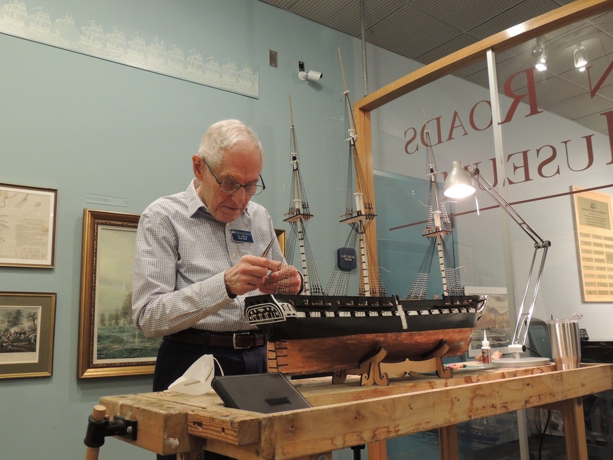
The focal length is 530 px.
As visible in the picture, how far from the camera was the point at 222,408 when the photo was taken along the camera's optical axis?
1115 millimetres

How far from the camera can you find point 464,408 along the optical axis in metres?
1.42

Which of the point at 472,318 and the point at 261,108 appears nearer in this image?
the point at 472,318

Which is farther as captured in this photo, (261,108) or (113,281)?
(261,108)

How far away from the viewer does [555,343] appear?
7.00ft

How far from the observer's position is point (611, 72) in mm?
2674

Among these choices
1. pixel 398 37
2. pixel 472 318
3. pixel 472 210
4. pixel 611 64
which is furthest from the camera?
pixel 398 37

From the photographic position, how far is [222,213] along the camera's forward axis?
184 centimetres

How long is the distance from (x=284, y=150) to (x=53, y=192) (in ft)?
5.02

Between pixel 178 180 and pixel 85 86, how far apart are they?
2.33ft

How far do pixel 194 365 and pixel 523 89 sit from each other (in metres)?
2.46

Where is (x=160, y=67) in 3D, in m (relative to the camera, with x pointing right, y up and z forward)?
(-0.87, 0.96, 3.18)

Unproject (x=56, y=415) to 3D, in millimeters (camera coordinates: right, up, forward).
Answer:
(-1190, -883, 2547)

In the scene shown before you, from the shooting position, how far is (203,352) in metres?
1.69

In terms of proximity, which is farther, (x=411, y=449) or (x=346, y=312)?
(x=411, y=449)

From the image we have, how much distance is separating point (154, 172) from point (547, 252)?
2205mm

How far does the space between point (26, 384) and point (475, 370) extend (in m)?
2.01

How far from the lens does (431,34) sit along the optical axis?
4.24 m

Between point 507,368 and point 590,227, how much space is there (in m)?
1.03

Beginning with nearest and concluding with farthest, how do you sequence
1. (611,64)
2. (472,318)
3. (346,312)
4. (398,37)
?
1. (346,312)
2. (472,318)
3. (611,64)
4. (398,37)

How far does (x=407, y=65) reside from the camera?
14.8ft

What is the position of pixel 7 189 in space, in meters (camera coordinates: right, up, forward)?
(-1.44, 0.19, 2.57)

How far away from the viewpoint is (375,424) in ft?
3.86
